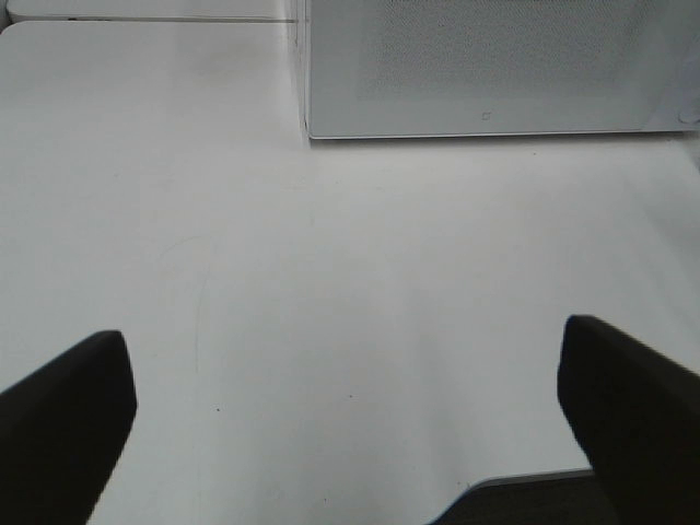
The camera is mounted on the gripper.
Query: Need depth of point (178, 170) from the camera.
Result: ~508 millimetres
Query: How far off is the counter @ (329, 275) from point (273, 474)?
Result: ~158 millimetres
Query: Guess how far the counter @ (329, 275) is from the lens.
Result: ~441 millimetres
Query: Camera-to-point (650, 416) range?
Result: ~91 millimetres
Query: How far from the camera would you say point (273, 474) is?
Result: ~341 millimetres
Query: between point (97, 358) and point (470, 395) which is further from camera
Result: point (470, 395)
